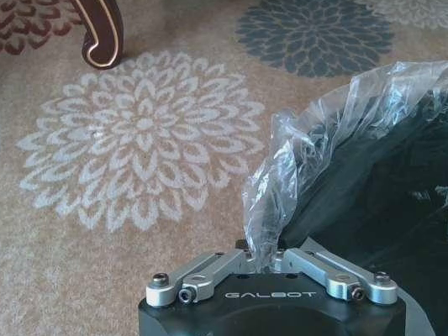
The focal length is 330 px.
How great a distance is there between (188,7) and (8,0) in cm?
49.6

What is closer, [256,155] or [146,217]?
[146,217]

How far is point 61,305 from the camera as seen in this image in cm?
44.5

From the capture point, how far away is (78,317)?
1.426ft

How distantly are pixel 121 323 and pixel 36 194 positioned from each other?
10.37 inches

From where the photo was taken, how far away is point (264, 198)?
171mm

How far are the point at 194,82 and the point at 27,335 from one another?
506mm

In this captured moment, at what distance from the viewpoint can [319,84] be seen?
674 millimetres

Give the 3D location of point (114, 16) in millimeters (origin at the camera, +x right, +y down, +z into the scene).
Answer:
(-215, -300, 664)

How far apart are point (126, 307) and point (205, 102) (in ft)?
1.289

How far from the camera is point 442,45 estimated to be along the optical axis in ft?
2.386

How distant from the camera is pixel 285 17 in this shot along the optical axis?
826mm

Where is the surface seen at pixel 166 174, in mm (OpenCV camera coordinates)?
(-95, 12, 559)

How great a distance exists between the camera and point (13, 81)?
2.387 feet

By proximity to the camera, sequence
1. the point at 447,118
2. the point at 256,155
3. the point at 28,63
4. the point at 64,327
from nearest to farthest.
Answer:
the point at 447,118
the point at 64,327
the point at 256,155
the point at 28,63

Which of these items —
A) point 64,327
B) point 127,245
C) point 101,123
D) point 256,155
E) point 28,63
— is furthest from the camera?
point 28,63

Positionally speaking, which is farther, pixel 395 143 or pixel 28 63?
pixel 28 63

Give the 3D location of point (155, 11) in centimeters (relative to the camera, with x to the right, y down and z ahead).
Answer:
(-17.6, -40.8, 87.0)

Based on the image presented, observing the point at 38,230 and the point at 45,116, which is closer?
the point at 38,230

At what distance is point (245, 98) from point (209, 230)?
0.291 meters

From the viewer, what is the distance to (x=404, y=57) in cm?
71.5

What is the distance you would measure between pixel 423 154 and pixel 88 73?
0.701 metres

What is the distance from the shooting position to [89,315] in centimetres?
43.5
